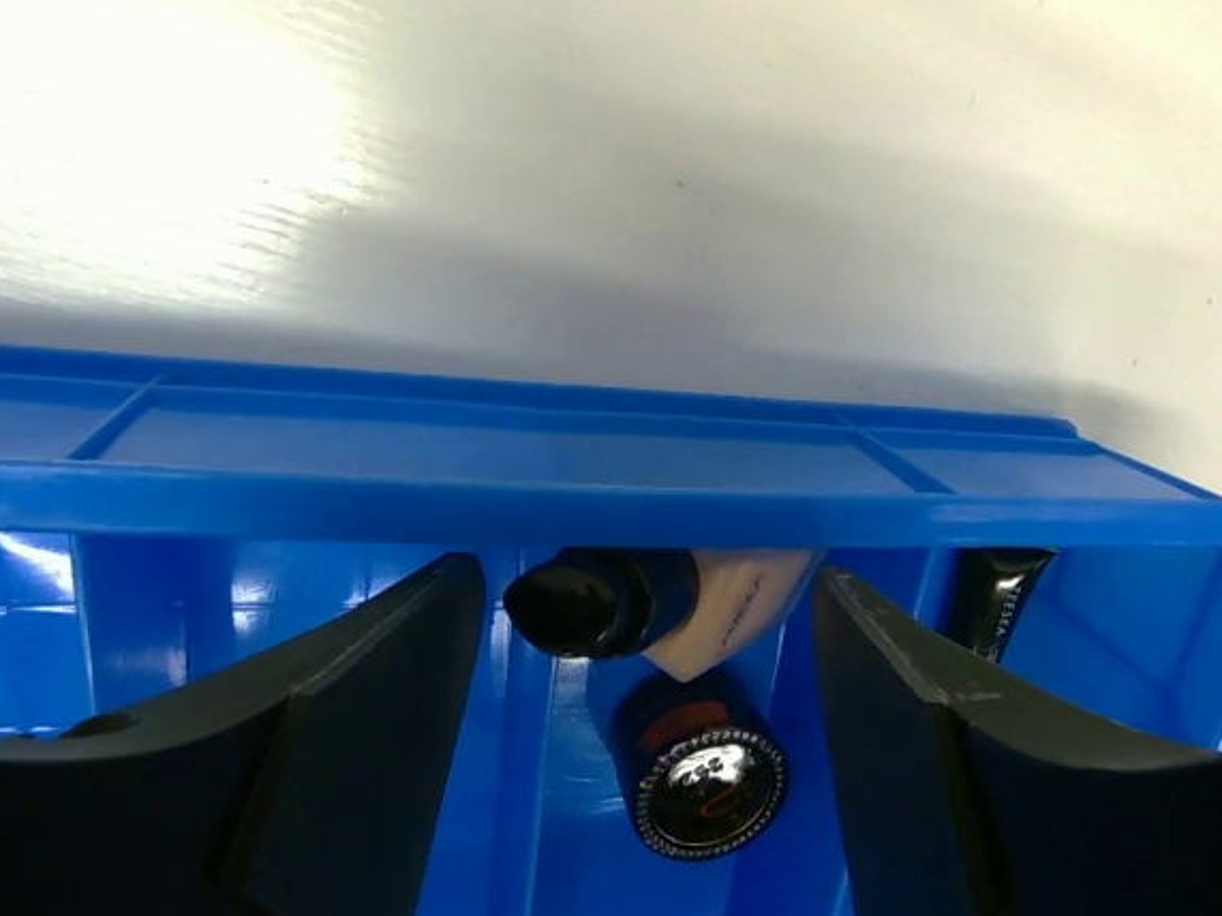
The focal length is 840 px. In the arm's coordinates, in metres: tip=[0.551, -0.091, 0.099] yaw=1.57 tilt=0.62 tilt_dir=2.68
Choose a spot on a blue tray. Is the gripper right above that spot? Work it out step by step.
Blue tray: pixel (191, 512)
Where the gripper would land: (640, 576)
Gap right in the image ~ -0.068 m
Gap up in the image ~ 0.021 m
Image right, in the arm's axes = (cos(yaw), sin(yaw)) = (cos(1.57), sin(1.57)) = (0.001, 1.000)
Image up, in the arm's axes = (-sin(yaw), cos(yaw)) = (-1.000, 0.001)
Move = gap right * image right + gap up * image up = -0.068 * (0.001, 1.000) + 0.021 * (-1.000, 0.001) = (-0.021, -0.068) m
Target = tip + move = (0.551, -0.091) + (-0.021, -0.068) = (0.530, -0.159) m
Distance to move = sqrt((-0.021)**2 + (-0.068)**2) = 0.071 m
Lined up (within 0.02 m)? 0.071 >= 0.02, so no
